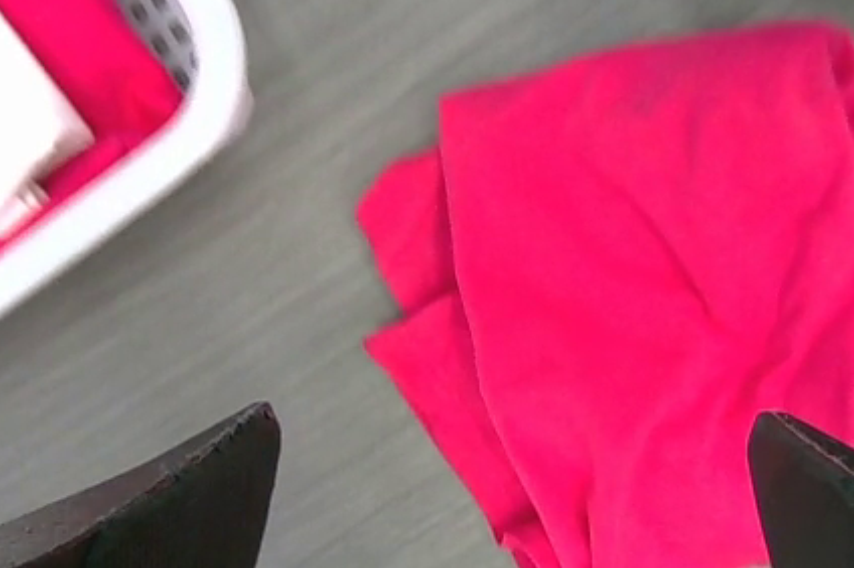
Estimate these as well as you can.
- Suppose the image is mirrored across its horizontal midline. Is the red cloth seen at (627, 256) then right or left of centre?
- right
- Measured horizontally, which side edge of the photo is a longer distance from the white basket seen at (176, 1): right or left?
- right
